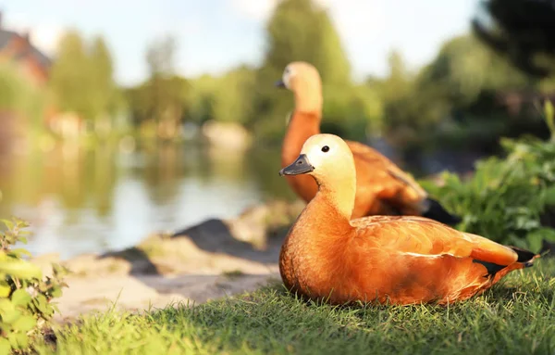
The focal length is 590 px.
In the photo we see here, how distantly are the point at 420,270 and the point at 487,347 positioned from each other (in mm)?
762

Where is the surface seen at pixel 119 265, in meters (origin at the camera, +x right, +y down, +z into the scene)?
(-1.77, 0.99, 6.65)

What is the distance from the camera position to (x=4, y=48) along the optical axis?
146 ft

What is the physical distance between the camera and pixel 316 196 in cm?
409

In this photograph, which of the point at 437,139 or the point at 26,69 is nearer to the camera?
the point at 437,139

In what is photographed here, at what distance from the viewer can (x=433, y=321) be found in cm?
361

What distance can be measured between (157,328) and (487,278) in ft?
7.28

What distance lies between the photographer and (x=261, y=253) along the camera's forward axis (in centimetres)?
775

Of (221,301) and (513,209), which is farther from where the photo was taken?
(513,209)

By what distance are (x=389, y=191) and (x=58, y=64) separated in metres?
61.9

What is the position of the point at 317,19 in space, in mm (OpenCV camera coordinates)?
(3883, -15265, 57094)

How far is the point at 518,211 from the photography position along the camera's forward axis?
22.2 feet

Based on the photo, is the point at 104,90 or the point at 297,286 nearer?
the point at 297,286

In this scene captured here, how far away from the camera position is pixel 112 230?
11.4m

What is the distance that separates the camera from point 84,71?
206ft

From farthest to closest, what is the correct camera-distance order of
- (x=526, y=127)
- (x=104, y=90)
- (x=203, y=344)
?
(x=104, y=90) → (x=526, y=127) → (x=203, y=344)

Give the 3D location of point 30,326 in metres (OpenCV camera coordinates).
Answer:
(-1.42, 0.86, 3.40)

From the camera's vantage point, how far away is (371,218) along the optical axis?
427cm

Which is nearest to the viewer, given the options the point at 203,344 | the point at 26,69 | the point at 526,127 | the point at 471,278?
the point at 203,344

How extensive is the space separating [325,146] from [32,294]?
2151 millimetres

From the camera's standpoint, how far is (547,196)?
7.11 meters

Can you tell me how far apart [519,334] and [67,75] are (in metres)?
63.4

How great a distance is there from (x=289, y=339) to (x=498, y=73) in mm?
36447
